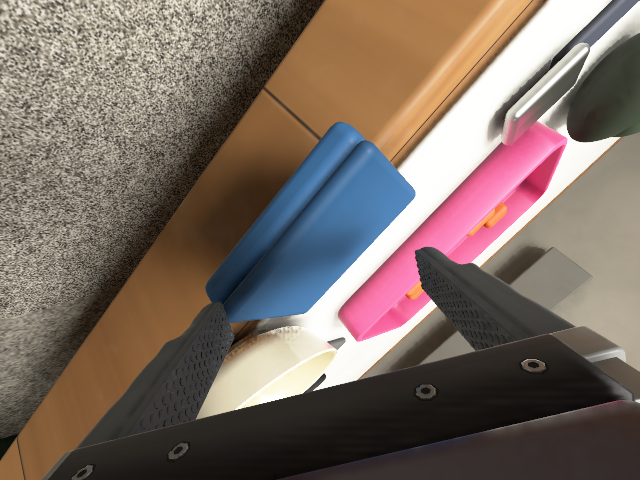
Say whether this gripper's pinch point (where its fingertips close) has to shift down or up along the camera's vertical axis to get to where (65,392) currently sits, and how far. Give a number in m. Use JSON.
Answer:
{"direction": "down", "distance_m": 0.167}

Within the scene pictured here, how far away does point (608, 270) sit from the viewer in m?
1.509

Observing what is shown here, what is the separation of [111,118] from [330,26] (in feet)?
2.403

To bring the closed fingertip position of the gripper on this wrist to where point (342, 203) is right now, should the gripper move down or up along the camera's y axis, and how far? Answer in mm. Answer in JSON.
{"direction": "up", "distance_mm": 52}

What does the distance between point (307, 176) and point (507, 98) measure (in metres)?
0.246

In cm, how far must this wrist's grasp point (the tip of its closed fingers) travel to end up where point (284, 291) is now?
4.3

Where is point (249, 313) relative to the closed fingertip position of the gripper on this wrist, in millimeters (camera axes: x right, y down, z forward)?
(-46, 16, 26)

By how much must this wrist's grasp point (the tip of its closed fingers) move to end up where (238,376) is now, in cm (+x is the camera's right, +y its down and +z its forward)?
(-6.8, 8.2, 8.5)

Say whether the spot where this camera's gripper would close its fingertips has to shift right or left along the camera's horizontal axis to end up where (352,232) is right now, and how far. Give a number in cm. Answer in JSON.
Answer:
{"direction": "right", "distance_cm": 2.1}

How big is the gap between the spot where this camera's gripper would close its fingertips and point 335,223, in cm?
4.3

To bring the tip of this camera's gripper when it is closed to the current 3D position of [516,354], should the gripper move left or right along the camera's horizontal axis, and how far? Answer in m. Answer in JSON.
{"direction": "right", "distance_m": 0.039}

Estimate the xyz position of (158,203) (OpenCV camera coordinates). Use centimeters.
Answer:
(-52.3, -11.8, 105.0)

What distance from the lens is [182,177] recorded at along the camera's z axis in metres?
1.037

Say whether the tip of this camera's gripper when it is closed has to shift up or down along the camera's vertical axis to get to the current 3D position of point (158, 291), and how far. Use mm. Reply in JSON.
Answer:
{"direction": "down", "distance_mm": 25}

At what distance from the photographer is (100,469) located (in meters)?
0.066

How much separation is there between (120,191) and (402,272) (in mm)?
881

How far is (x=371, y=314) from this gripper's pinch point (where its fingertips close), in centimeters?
26.5

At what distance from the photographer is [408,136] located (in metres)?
0.265

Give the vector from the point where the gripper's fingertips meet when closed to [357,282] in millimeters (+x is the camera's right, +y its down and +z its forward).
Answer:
(49, 25, 245)

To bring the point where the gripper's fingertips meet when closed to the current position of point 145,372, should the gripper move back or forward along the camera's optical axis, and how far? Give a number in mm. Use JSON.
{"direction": "back", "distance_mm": 59}
